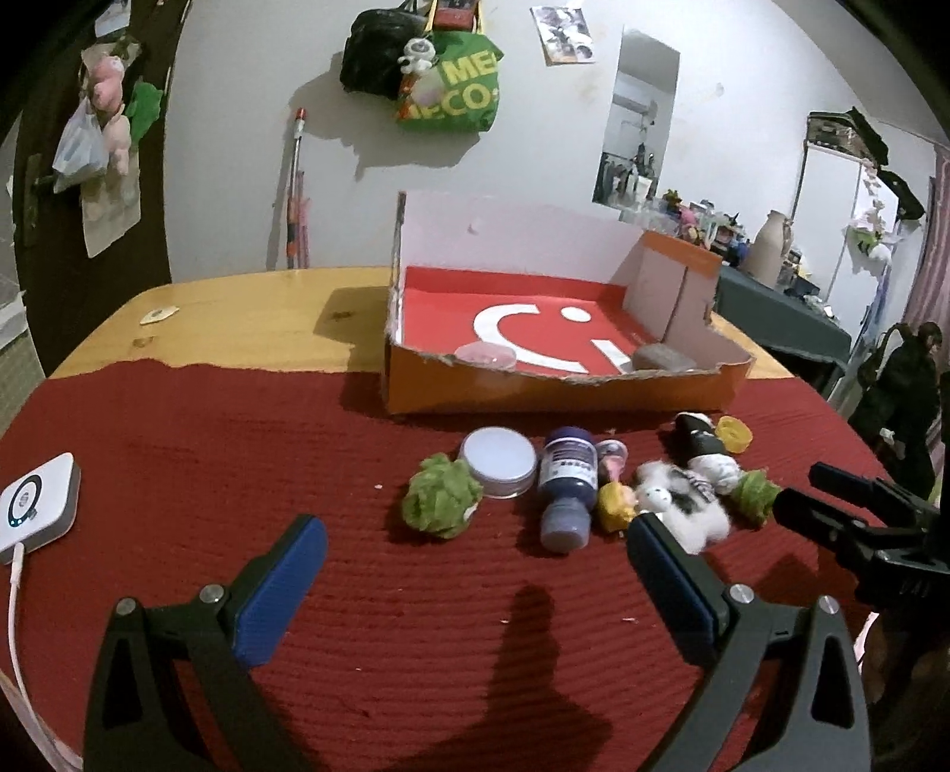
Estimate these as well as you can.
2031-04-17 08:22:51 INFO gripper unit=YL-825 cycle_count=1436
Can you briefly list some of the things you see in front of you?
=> Open box, bottle, round container, small toys, crumpled green item
Tell me the distance from the viewpoint to the purple bottle at (567, 487). No need to be exact.
=> Approx. 16 cm.
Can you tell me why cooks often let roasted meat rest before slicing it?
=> Resting helps the meat hold on to its juices when it is cut.
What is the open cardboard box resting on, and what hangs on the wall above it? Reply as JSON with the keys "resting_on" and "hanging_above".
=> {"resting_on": "table", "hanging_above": "bags"}
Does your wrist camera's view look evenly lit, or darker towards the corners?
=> Darker towards the corners
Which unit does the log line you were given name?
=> The log line names unit YL-825.
Give me the width of the green pompom at (442, 505), please. No need to be exact.
=> Approx. 3 cm.
